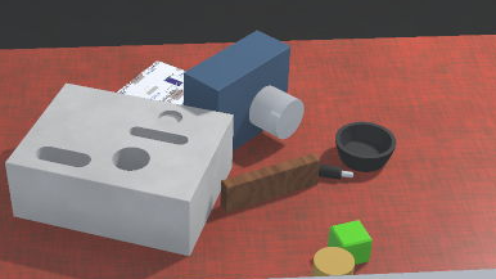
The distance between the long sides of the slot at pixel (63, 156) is 0.019 m.
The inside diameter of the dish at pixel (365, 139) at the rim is 0.049 m.
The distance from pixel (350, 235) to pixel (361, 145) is 0.153 m.
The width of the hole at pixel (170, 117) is 0.021 m.
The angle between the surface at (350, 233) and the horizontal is 0 deg.
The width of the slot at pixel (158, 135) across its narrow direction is 0.014 m.
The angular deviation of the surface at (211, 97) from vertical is 0 deg.
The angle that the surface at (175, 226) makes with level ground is 90 deg.
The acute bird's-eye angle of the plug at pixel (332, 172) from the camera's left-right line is 11 deg.
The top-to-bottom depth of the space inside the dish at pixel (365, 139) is 0.016 m.
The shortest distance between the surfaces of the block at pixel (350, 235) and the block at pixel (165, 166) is 0.108 m.
